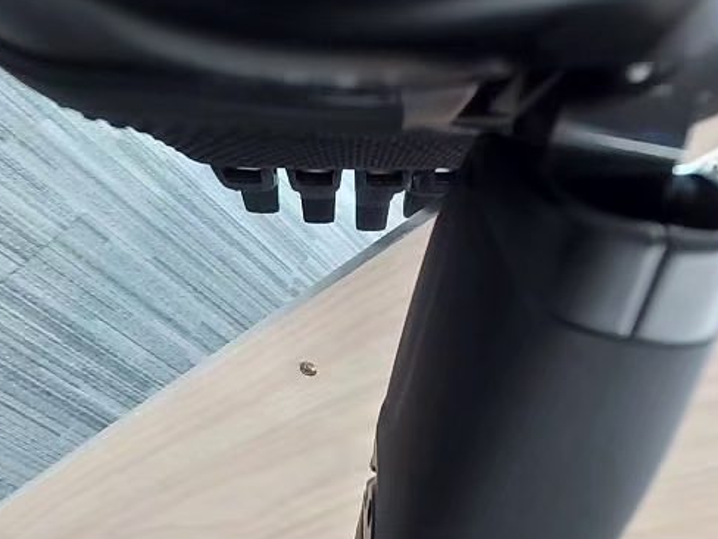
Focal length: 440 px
If I'm looking through this camera, how far away is point (203, 259)? Answer: Looks like 1.050 m.
If I'm looking through this camera, how far away is point (161, 187)? Answer: Looks like 1.054 m.
If I'm looking through this camera, how far away is point (111, 466)? Answer: Looks like 0.293 m.
If I'm looking through this camera, how far away is point (43, 532)? Answer: Looks like 0.379 m.
If I'm looking through this camera, how far away is point (118, 256)? Answer: Looks like 0.876 m.
If I'm looking through this camera, how far away is point (80, 538)? Answer: Looks like 0.361 m.
Checking: how far is point (427, 302) from my camera right now? Answer: Around 0.063 m.
How far is point (118, 256) away from point (427, 302)? Answer: Around 0.953 m, point to point.
